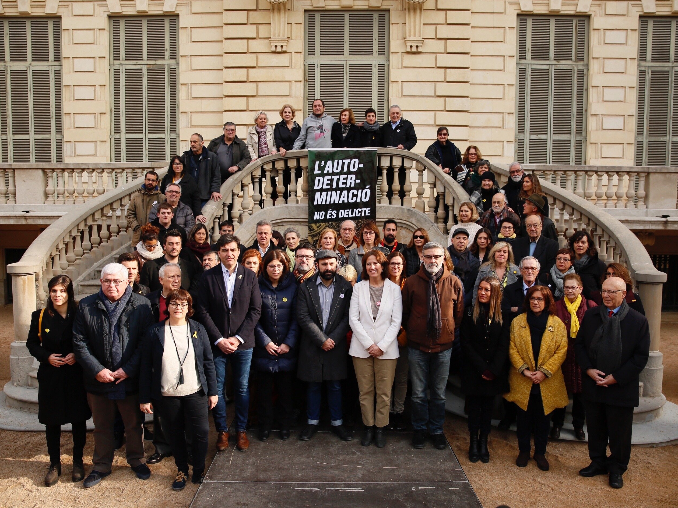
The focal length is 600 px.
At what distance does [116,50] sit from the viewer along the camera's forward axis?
13363 mm

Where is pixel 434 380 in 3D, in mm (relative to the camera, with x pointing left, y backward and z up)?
(-877, -5558, -1164)

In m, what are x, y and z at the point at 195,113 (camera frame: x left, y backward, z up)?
(3.15, -13.24, 3.08)

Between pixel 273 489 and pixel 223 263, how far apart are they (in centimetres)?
199

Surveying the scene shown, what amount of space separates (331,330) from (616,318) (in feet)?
8.11

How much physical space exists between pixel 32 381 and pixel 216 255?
9.60 feet

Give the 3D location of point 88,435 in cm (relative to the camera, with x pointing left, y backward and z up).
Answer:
(249, -604, -181)

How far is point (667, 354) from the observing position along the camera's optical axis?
9.68 m

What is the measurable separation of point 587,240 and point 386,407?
9.01ft

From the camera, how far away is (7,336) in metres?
10.6

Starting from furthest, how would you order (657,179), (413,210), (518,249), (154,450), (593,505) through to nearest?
(657,179)
(413,210)
(518,249)
(154,450)
(593,505)

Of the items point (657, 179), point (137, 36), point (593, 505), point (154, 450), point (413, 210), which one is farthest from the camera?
point (137, 36)

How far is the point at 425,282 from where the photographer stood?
18.1 ft

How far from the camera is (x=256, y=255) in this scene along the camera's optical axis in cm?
577

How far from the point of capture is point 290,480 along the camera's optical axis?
16.3 ft

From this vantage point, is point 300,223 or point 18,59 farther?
point 18,59

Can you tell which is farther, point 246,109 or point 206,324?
point 246,109

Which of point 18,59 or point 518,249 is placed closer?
point 518,249

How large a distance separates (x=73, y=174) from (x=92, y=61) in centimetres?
313

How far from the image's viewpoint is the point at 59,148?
1365 cm

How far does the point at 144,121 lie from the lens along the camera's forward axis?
1357 cm

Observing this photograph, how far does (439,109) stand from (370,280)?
26.6 ft

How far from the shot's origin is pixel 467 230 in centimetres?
702
